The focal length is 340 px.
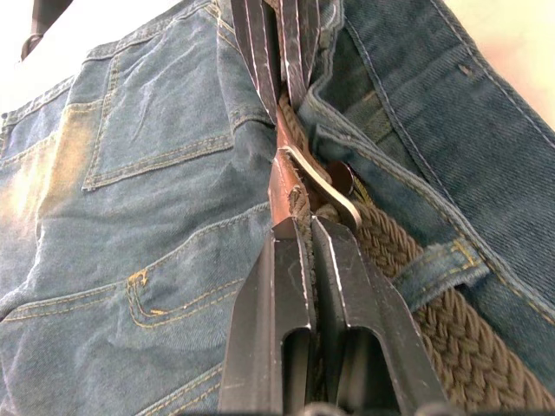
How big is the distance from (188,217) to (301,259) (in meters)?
0.140

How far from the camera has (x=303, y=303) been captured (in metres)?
0.062

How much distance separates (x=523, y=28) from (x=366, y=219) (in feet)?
0.397

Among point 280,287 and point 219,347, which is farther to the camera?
point 219,347

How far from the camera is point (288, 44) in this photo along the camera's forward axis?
131 mm

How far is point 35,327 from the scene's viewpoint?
227 millimetres

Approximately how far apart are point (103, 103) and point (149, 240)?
0.168m

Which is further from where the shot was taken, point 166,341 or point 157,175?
point 157,175

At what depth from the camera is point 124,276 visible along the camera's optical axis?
21.2cm

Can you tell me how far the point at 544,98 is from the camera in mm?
132

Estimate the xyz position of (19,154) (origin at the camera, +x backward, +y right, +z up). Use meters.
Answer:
(-0.380, -0.285, 0.056)

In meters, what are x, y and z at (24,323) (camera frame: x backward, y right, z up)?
(-0.233, -0.172, -0.082)

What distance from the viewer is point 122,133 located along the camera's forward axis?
10.95 inches

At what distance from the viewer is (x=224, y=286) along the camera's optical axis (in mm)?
167

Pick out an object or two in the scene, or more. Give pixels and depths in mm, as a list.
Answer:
- braided belt (465, 340): 78 mm

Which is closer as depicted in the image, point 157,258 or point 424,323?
point 424,323

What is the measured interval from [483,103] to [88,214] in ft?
0.848

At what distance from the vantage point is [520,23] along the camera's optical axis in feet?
0.485
